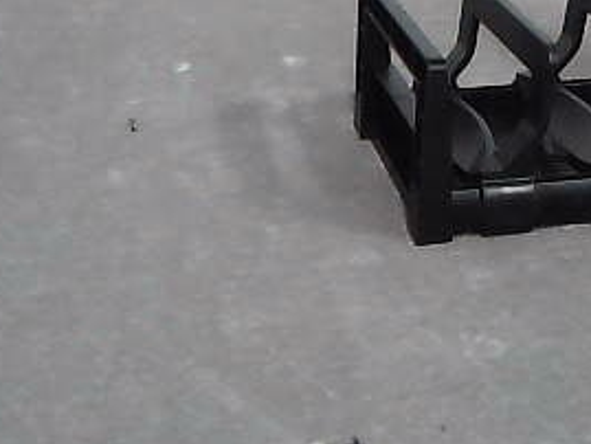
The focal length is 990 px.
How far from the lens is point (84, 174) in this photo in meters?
0.466

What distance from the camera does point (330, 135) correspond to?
506 mm

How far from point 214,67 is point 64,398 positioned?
297 mm

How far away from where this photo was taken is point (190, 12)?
668 mm

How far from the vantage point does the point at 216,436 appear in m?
0.312

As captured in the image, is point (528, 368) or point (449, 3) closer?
point (528, 368)

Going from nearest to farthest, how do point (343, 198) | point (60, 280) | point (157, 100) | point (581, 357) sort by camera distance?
point (581, 357), point (60, 280), point (343, 198), point (157, 100)

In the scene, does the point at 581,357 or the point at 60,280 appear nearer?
the point at 581,357

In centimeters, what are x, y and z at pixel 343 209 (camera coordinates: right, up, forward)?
(2.1, 0.5, 43.8)

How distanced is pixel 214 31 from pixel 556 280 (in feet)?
1.059

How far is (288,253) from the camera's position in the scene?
40.6cm

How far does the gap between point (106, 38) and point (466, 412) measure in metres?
0.387

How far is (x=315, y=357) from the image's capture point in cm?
34.7

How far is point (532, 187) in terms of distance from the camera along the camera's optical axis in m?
0.416

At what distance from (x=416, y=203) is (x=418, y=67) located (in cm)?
5.6

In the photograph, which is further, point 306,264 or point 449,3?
point 449,3

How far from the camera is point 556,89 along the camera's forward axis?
428 millimetres

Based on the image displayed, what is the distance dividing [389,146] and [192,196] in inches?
3.75

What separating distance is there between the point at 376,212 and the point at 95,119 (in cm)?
16.8

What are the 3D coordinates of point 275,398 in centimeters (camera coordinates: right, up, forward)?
(-0.7, -5.8, 32.7)

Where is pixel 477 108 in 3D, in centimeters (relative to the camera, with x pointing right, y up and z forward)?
(9.0, 5.6, 49.4)

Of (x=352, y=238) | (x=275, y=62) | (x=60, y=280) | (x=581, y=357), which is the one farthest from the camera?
(x=275, y=62)

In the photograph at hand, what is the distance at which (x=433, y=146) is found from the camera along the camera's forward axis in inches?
15.68
